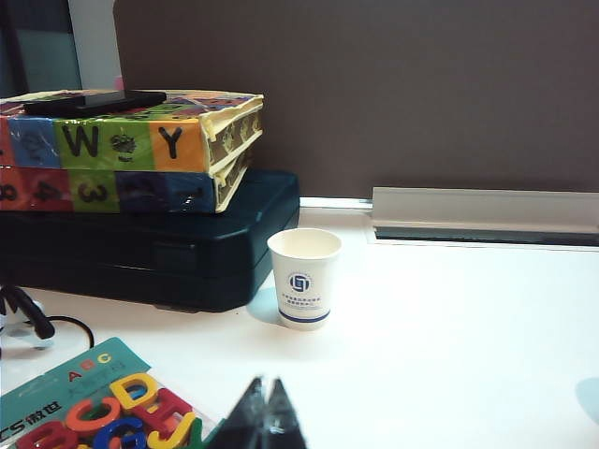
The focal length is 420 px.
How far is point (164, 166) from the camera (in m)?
0.429
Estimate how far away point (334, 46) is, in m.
0.652
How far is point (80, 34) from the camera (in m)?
1.493
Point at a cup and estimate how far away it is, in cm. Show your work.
Position in the image: (294, 271)
Edges: (304, 228), (304, 329)
Size in the image = 329 − 228 = 101 px
Physical size ≈ 10.2 cm
Depth = focal length × physical size ÷ size in the image = 420 × 10.2 ÷ 101 = 42.4 cm
